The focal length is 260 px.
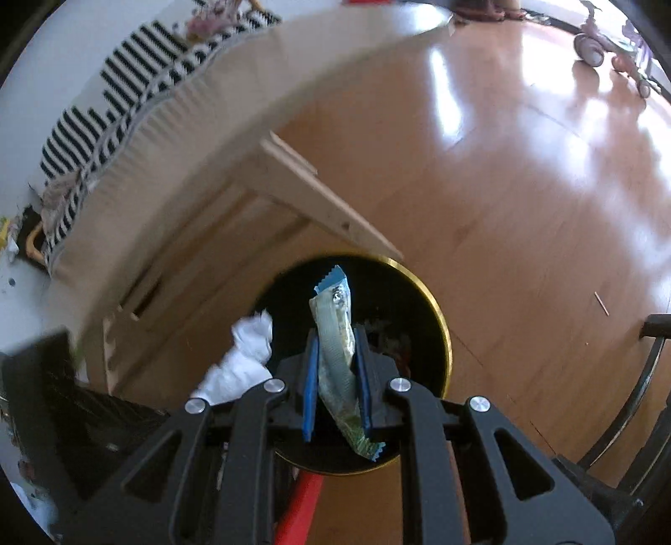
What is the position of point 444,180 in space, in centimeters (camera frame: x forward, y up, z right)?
(60.1, 24.9, 28.1)

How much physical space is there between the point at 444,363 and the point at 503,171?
1.974 feet

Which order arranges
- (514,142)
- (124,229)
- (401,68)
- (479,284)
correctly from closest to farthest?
(124,229) → (479,284) → (514,142) → (401,68)

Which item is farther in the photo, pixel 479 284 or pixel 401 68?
pixel 401 68

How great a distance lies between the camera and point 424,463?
0.157ft

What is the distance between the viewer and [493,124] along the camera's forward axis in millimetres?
614

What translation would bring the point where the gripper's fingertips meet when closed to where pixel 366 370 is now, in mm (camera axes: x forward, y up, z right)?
(-37, 0, 10)

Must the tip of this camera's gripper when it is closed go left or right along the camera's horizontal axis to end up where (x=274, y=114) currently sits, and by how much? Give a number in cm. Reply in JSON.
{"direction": "left", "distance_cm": 3.8}

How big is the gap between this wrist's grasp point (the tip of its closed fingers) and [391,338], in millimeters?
322

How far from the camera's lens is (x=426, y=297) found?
0.25 m

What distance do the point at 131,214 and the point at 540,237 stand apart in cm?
71.7

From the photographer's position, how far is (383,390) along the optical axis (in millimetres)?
81

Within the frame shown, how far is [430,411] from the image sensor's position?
0.216ft

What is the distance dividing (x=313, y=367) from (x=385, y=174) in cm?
66.8

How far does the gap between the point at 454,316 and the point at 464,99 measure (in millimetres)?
789

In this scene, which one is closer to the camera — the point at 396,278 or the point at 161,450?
the point at 161,450

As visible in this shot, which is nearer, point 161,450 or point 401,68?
point 161,450

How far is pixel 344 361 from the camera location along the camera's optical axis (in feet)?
0.35

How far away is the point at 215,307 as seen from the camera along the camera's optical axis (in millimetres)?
592

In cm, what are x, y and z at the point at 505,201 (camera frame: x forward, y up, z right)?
(52.4, 18.5, 42.3)

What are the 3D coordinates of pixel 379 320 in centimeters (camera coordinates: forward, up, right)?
(45.4, -8.2, 7.7)

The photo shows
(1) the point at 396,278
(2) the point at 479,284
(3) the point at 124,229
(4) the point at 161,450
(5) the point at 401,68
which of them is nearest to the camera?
(4) the point at 161,450

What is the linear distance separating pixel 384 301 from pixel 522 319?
31.8 centimetres

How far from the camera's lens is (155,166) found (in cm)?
16.5

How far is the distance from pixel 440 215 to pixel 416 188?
0.344ft

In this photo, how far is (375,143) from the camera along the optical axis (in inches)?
28.55

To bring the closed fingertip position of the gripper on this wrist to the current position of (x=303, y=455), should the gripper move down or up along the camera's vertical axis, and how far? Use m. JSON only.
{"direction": "down", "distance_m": 0.161}
